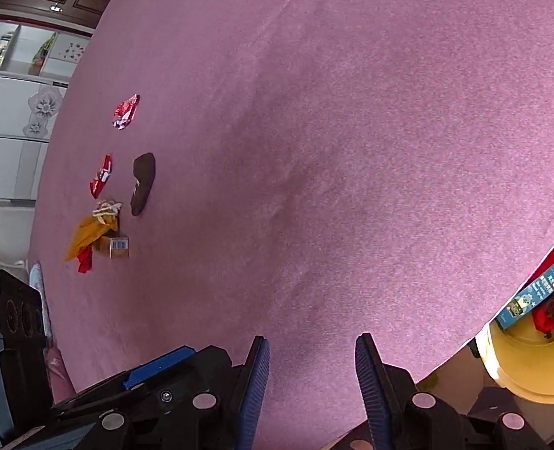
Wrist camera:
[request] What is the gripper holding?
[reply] The gripper isn't holding anything.
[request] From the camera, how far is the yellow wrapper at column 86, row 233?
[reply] 18.8 inches.
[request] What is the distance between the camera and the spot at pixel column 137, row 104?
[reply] 19.9 inches.
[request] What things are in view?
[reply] Pink fabric surface, red wrappers, orange-yellow wrapper, dark elongated object, small brown item, yellow container, blue packet, white shelves, black gripper
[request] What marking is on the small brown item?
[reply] It has a white label that looks like a barcode.
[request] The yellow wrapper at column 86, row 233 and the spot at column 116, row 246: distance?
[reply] 3.2 inches.
